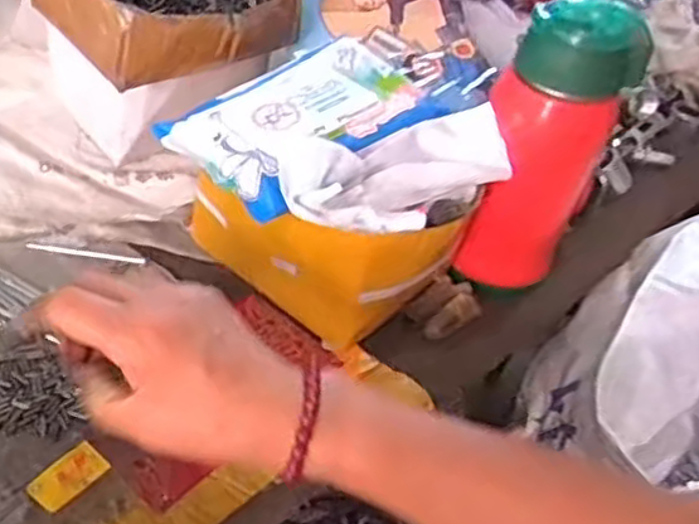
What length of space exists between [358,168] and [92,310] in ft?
0.65

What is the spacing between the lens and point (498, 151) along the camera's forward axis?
1.837 feet

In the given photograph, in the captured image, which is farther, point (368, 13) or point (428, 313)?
point (368, 13)

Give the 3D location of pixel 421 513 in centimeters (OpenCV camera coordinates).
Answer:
(3.2, 12.3, 41.5)

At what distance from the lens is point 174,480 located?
46.5cm

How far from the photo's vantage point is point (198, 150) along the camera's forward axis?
0.51 meters

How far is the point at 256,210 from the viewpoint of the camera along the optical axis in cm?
48.7

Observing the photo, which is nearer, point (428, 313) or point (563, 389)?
point (428, 313)

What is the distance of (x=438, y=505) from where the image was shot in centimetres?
41.1

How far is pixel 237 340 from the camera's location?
40.7 centimetres

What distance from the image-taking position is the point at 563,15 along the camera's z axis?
535 mm

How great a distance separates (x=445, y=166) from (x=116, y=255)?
23.9 centimetres

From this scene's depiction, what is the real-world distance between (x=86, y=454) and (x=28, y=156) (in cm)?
28.2

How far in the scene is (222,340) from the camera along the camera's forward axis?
1.308 feet

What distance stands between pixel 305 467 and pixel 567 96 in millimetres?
286

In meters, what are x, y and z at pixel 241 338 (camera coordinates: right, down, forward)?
(-0.056, 0.039, 0.412)

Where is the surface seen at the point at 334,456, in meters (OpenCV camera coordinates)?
(-0.010, 0.094, 0.400)

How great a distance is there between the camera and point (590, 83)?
1.759ft

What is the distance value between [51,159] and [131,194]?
77mm

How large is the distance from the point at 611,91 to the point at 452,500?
0.28 meters
